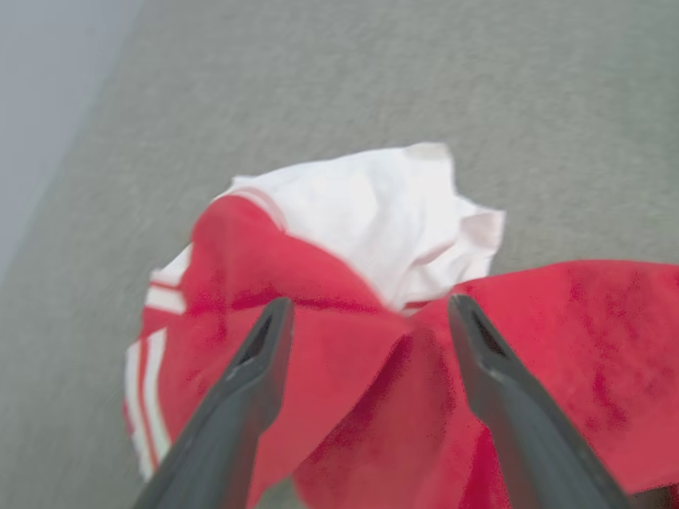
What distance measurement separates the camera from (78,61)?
316 mm

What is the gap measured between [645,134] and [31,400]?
1.367 ft

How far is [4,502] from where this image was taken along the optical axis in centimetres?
20.3

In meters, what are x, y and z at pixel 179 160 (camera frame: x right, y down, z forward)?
(-0.103, -0.060, 0.261)

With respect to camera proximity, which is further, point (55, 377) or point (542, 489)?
point (55, 377)

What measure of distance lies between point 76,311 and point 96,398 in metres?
0.052

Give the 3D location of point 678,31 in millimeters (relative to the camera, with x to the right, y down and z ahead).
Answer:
(284, -188, 294)

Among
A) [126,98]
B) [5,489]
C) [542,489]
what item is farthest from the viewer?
[126,98]

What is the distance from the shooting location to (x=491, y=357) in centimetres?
8.1

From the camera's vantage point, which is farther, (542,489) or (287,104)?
(287,104)

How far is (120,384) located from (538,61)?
0.341 m

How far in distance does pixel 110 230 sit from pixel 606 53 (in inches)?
14.70

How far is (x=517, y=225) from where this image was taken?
23.1 cm

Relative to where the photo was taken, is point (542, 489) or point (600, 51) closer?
point (542, 489)

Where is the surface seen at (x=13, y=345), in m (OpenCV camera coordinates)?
(-0.183, 0.051, 0.231)

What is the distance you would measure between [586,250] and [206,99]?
0.875ft

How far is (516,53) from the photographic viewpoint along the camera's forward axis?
27.7cm

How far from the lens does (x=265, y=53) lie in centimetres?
28.4

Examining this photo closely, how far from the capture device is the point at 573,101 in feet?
0.861

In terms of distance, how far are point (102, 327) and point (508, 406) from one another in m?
0.227

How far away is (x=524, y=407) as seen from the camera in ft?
0.225

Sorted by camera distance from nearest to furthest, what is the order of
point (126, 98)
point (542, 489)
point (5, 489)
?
point (542, 489) → point (5, 489) → point (126, 98)

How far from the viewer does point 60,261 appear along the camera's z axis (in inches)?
9.66
